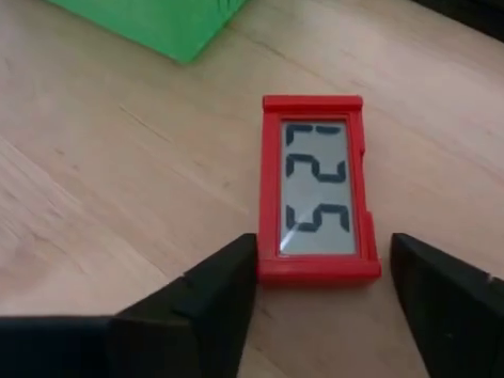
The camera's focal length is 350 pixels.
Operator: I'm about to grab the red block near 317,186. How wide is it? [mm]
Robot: 33
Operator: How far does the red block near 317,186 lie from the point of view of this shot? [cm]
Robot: 11.3
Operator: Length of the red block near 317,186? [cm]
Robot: 6.4
